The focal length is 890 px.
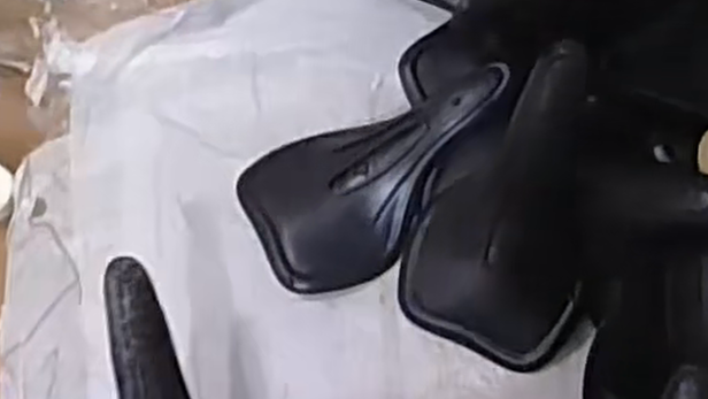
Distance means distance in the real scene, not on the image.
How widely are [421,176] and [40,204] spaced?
311 mm

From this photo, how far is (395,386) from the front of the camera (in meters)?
0.616

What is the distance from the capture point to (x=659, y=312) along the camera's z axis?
54.5 cm

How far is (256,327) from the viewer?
0.636 m

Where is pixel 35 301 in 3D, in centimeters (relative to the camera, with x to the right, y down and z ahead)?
(-24.3, 7.8, 68.6)

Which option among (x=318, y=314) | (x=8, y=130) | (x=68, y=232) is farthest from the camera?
(x=8, y=130)

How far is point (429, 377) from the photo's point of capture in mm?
614

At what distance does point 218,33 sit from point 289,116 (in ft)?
0.323

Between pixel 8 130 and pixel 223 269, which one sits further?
pixel 8 130

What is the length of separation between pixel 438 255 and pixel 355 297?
0.230ft

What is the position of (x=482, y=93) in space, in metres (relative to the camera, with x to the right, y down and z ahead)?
(0.090, -0.074, 0.620)

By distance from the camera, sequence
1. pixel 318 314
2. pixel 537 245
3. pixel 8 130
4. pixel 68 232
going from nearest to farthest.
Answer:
pixel 537 245, pixel 318 314, pixel 68 232, pixel 8 130

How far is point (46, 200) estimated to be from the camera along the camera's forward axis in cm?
71.6

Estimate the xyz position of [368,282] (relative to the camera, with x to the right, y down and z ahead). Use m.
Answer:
(0.010, 0.059, 0.639)

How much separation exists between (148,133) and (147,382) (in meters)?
0.259

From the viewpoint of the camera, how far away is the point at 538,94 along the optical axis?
541 mm

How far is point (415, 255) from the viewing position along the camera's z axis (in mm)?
625

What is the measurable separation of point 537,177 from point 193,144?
0.288 meters

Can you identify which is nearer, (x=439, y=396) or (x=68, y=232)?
(x=439, y=396)

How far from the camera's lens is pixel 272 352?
62.8cm

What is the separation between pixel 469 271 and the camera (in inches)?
23.30

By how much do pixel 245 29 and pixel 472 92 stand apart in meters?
0.221

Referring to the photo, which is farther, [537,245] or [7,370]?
[7,370]
